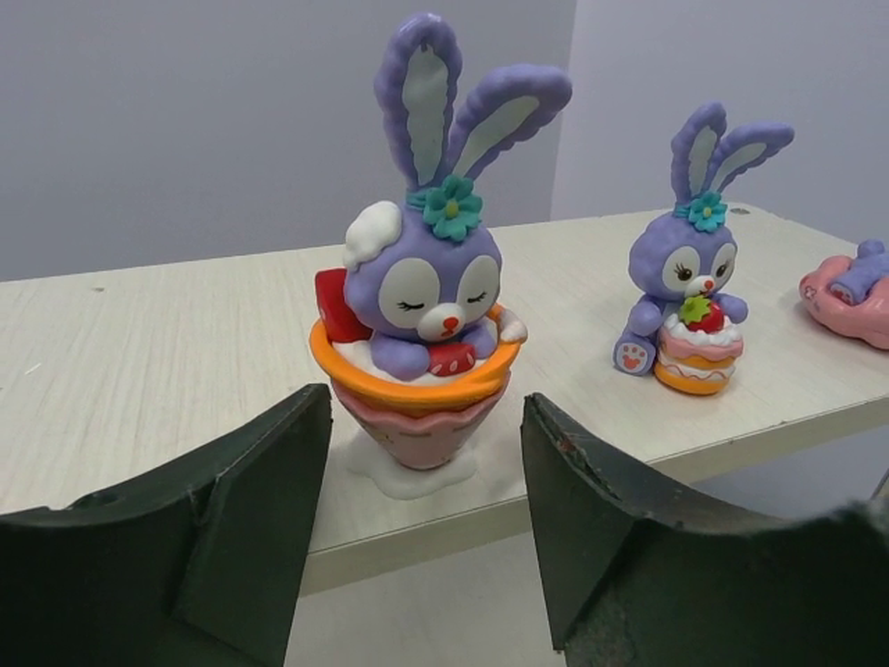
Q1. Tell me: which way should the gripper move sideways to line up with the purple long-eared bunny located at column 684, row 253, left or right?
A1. right

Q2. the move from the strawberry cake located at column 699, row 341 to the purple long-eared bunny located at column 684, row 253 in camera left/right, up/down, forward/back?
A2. 5 mm left, 28 mm up and 0 mm back

